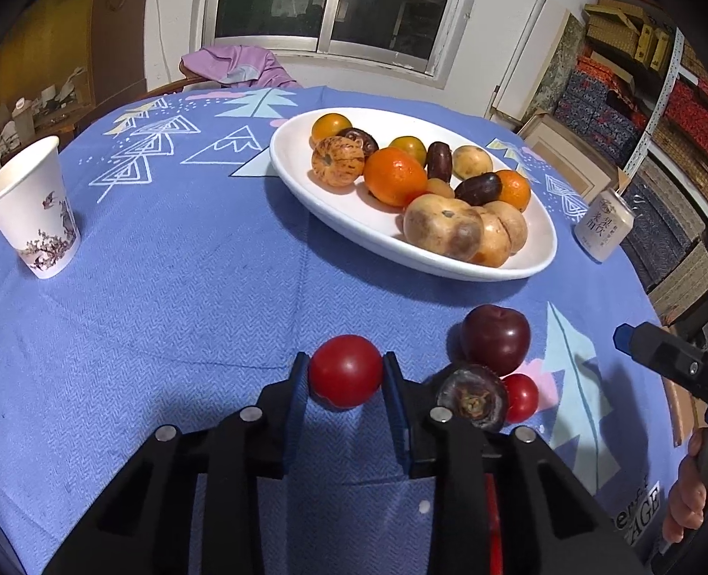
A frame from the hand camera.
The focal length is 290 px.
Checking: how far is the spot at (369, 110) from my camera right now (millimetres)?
281mm
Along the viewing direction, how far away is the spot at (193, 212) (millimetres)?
175mm
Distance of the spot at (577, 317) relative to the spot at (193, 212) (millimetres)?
328mm
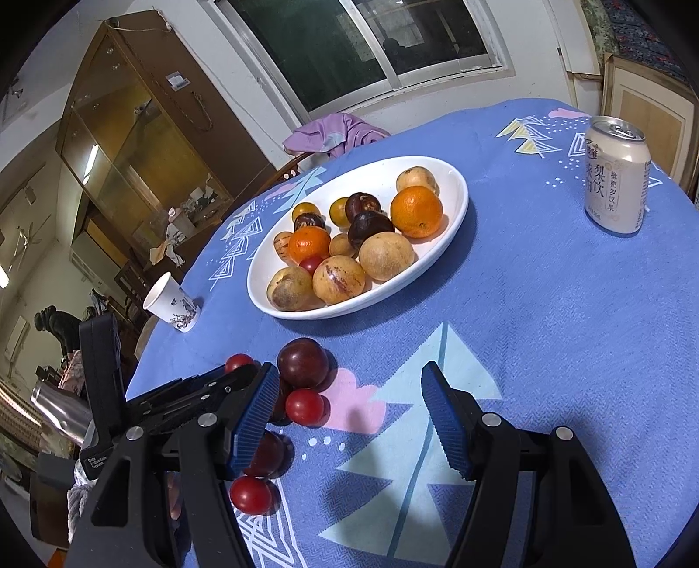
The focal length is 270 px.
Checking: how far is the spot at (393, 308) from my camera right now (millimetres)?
215mm
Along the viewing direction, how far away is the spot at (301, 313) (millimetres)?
204mm
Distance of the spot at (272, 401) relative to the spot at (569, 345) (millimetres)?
174mm
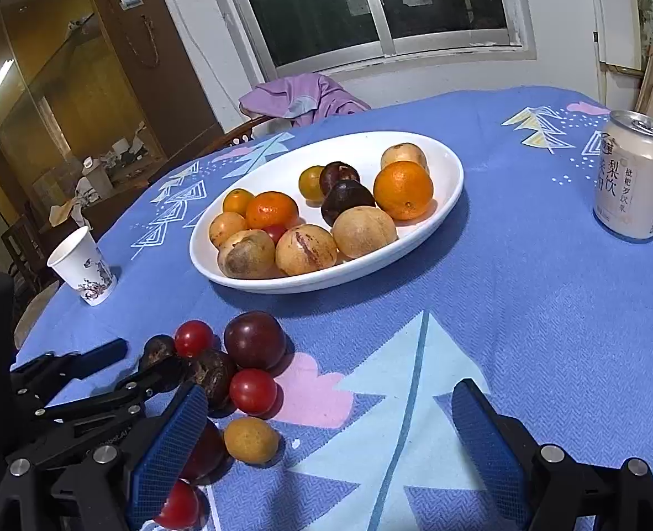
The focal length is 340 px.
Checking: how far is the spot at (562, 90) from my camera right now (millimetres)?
414mm
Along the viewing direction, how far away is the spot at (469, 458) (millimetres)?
132mm
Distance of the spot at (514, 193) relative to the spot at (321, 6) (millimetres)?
1368mm
